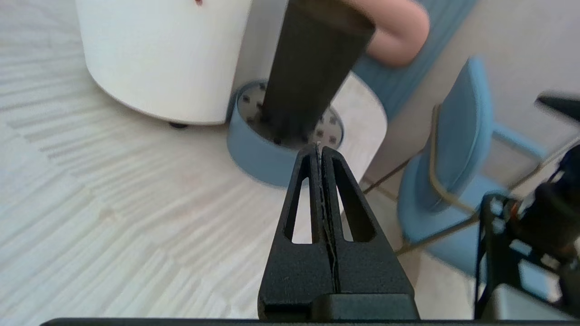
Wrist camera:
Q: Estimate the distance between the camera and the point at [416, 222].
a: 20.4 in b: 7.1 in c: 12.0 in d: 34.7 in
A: d
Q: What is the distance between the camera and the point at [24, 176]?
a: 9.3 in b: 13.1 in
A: a
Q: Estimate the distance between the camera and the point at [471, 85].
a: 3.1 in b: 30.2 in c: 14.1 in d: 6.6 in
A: b
